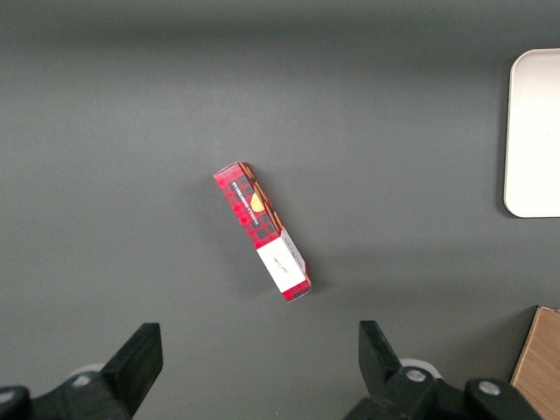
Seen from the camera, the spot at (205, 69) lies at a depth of 22.0 inches.
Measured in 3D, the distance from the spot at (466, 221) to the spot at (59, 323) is 29.5 inches.
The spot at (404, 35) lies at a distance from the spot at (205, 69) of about 12.9 inches.
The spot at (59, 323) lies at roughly 24.4 inches from the camera.
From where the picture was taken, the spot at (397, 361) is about 4.5 inches away.
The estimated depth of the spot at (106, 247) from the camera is 23.6 inches.
